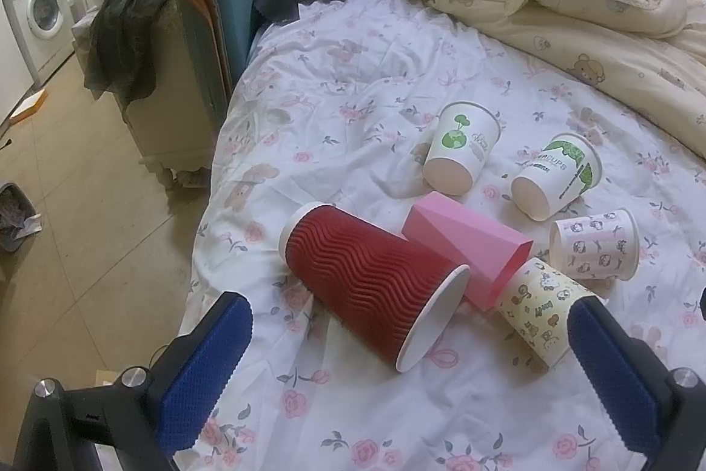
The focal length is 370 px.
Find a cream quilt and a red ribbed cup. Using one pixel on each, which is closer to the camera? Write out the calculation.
Cream quilt: at (687, 62), depth ≈ 55.1 cm
Red ribbed cup: at (391, 289), depth ≈ 22.3 cm
Compare the depths: 22.3 < 55.1
Closer to the camera: red ribbed cup
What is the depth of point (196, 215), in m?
0.93
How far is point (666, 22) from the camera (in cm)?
55.8
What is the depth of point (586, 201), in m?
0.39
